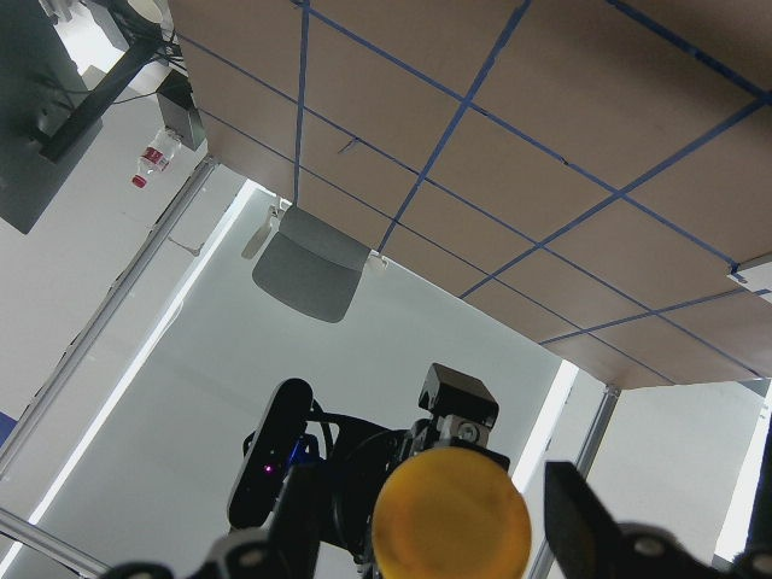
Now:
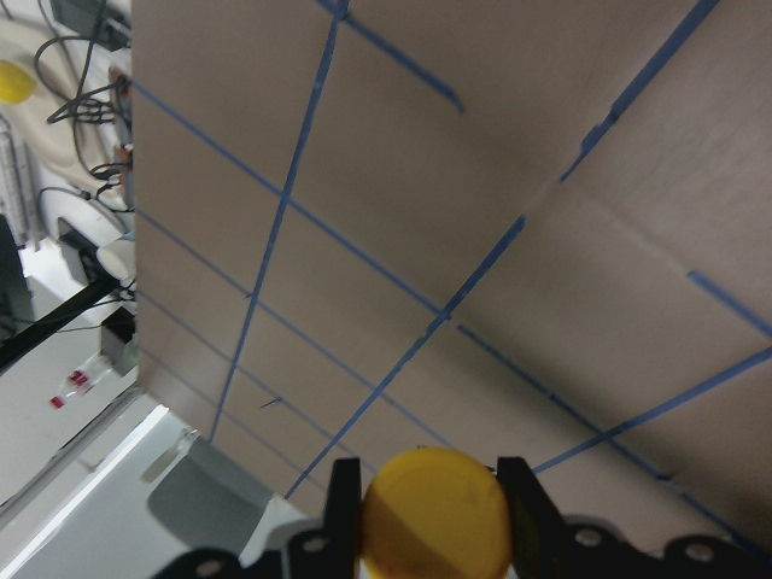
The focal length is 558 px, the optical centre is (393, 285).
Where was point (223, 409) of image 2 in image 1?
[301, 164]
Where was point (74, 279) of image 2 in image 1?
[114, 46]
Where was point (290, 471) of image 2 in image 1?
[379, 219]
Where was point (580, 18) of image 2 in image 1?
out of view
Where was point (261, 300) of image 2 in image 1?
[314, 9]
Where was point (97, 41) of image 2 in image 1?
out of view
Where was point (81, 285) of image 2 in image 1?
[123, 50]
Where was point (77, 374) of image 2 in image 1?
[150, 151]
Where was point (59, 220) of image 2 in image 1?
out of view
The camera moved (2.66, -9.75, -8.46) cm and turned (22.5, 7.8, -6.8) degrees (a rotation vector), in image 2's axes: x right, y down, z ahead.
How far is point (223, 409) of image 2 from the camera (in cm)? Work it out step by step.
In image 1: (301, 164)
Lens distortion: small
With the camera's turn undone = (301, 164) rotated by (-22.5, -7.8, 6.8) degrees = (224, 371)
Disparity in y = 371 - 409 = -38 px
Pixels from centre = 371 - 285 = 86 px
Depth = (focal length * move down - pixels from centre * move ahead) / disparity = (558 * (-9.75) - 86 * (-8.46)) / (-38) = (-5440.5 - (-727.56)) / (-38) = -4712.94 / (-38) = 124.0 cm
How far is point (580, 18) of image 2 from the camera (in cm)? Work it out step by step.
In image 1: out of view, so can't triangulate
Depth by eye ~ 39.5 cm
